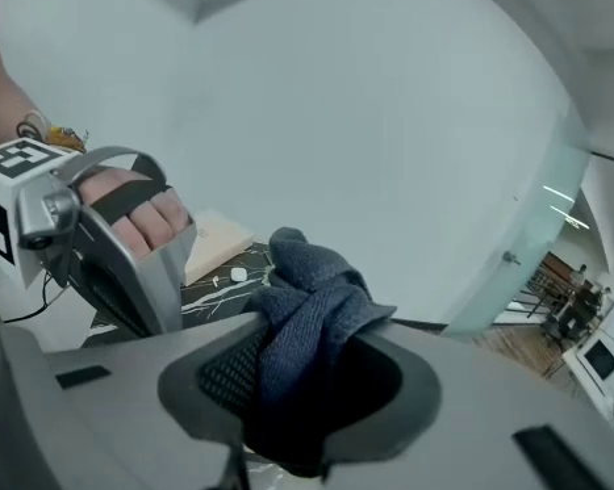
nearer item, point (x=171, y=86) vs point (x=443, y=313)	Point (x=171, y=86)
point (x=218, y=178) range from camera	98.1 centimeters
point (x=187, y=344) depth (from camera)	6.9 centimeters
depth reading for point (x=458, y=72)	66.0 centimeters
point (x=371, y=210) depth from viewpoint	108.4 centimeters
